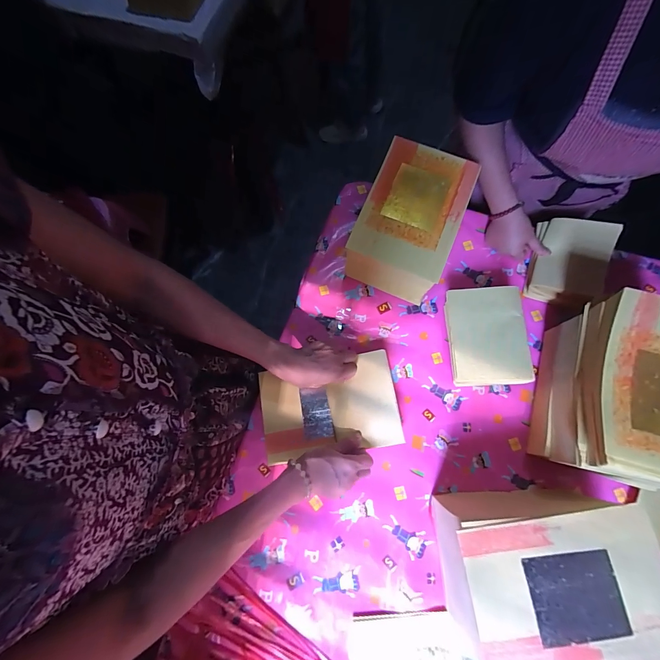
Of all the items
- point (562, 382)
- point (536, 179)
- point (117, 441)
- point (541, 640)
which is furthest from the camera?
point (536, 179)

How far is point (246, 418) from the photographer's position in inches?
23.30

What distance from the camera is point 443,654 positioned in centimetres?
50.0

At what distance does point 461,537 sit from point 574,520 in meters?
0.14

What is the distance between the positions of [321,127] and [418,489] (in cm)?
164.4

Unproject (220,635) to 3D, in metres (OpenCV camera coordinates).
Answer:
(-0.171, 0.477, 0.506)

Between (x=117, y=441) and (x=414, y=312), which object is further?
(x=414, y=312)

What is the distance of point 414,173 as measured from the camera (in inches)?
21.71

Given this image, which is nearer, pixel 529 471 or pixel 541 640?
pixel 541 640

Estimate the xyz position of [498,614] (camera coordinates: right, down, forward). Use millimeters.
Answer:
(197, 332, 378)

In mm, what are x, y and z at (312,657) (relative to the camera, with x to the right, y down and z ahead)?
(-28, 509, 504)

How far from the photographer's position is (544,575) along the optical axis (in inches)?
15.17

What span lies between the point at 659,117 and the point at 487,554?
57.1cm

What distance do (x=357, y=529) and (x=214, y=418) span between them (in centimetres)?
31.5

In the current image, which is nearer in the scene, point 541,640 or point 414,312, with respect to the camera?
point 541,640

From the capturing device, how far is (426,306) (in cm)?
64.1

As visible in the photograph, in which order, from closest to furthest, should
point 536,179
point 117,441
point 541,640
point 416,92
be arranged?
point 117,441, point 541,640, point 536,179, point 416,92

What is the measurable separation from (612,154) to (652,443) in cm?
39.1

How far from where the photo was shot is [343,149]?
5.354ft

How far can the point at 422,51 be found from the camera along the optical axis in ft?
4.24

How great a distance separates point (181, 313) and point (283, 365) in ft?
0.52

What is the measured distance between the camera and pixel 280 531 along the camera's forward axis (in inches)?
21.63

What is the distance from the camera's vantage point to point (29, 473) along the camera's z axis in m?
0.19
